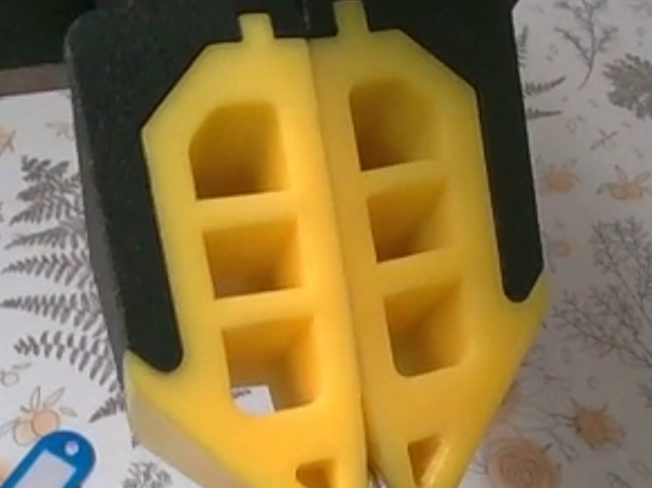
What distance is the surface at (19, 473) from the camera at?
About 30.9cm

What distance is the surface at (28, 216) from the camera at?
About 38.6cm

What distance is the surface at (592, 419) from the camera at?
About 35.0cm

